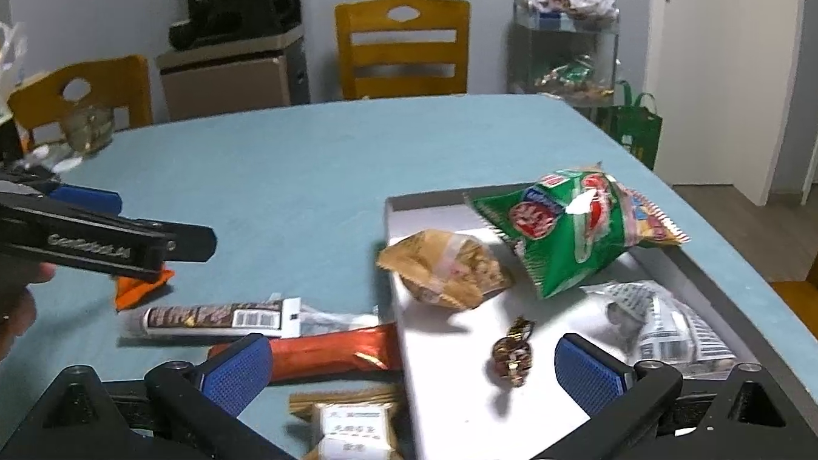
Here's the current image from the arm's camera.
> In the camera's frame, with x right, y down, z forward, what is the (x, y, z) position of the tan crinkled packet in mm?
(16, 25, 258)
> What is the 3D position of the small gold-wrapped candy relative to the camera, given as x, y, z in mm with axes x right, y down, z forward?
(50, 68, 230)
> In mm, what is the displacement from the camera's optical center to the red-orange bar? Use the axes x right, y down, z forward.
(-43, 69, 240)
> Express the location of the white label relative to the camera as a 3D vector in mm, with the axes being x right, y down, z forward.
(-27, 86, 179)
